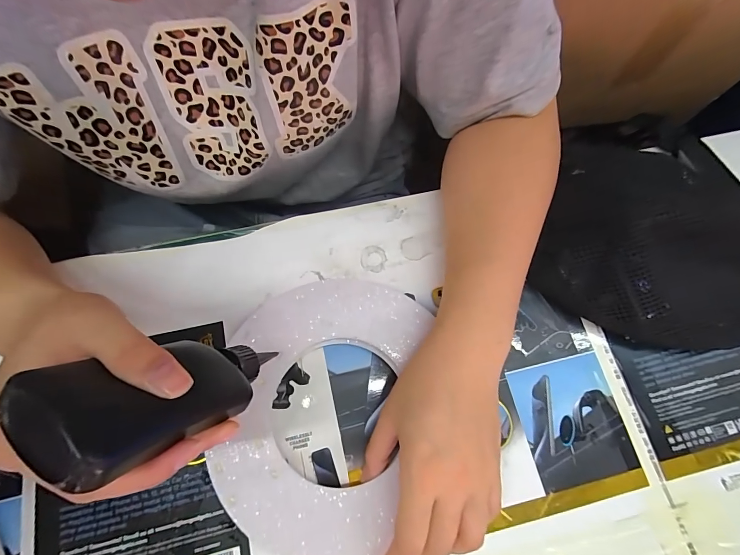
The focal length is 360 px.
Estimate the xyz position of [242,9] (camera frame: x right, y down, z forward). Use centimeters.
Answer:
(-8.0, -16.8, 22.5)

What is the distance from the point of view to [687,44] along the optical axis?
1.214 ft

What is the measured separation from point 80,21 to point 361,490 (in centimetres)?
34.4

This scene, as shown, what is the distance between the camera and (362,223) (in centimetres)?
32.9

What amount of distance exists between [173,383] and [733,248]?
40.4 centimetres

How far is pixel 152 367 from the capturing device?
15.4 cm

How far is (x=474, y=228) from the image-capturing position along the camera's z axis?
0.858 ft

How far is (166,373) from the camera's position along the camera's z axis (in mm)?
154

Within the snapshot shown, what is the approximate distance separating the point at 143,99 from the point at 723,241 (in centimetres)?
45.6

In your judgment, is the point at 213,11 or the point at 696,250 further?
the point at 696,250

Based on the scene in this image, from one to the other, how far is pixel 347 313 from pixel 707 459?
0.297 metres

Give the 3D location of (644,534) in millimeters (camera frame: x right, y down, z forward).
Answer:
(199, 186, 259)

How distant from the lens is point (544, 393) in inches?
11.27

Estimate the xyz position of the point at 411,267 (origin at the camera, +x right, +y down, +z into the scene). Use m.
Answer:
(0.037, -0.009, 0.313)

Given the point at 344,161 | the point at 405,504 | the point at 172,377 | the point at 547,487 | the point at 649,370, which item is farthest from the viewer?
the point at 344,161

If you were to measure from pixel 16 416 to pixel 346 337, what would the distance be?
7.29 inches

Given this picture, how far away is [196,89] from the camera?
26.1 cm

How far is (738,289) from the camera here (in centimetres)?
28.8

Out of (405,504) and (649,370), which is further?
(649,370)

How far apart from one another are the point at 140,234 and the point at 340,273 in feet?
0.808

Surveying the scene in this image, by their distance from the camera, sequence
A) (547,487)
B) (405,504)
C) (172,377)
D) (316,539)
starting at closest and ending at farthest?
(172,377), (405,504), (316,539), (547,487)

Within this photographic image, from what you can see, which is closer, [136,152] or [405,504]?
[405,504]

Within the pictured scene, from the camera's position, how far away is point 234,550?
251 mm
